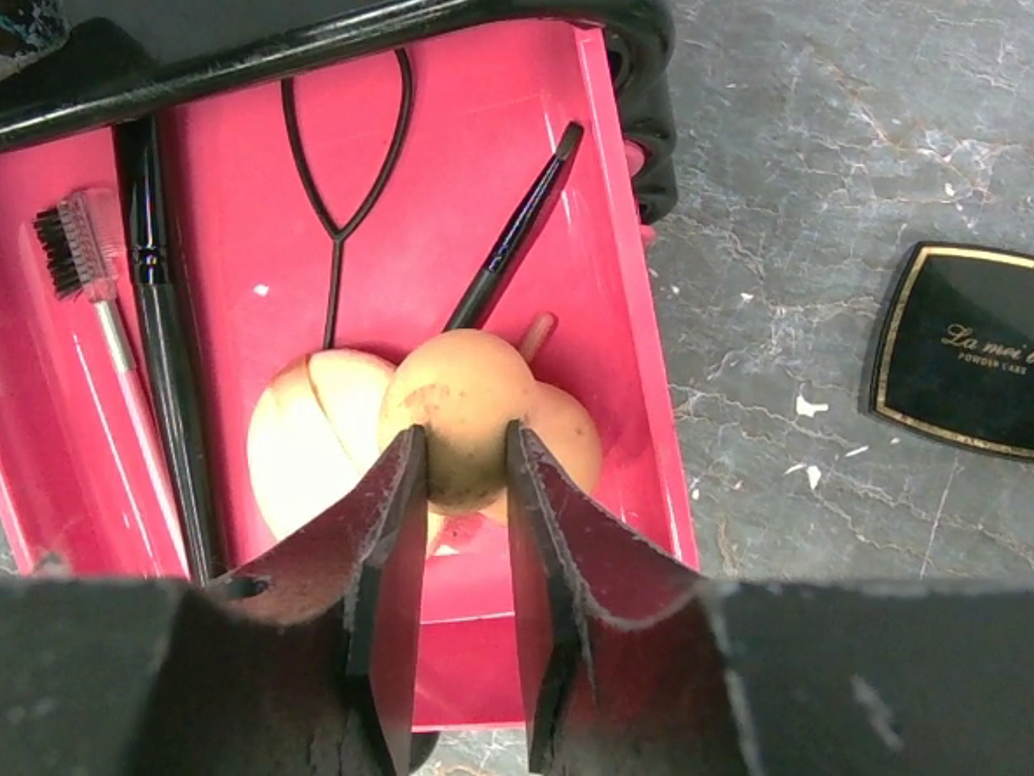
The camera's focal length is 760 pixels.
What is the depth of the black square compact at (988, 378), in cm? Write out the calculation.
Real size ~ 6.5 cm
Endpoints: (973, 447), (1018, 253)
Size in pixels = sqrt((1018 - 973)**2 + (447 - 253)**2) = 199 px
Distance = focal length * real size / size in pixels = 760 * 6.5 / 199 = 24.8 cm
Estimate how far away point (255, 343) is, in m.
0.20
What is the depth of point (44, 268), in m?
0.20
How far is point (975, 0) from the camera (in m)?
0.27
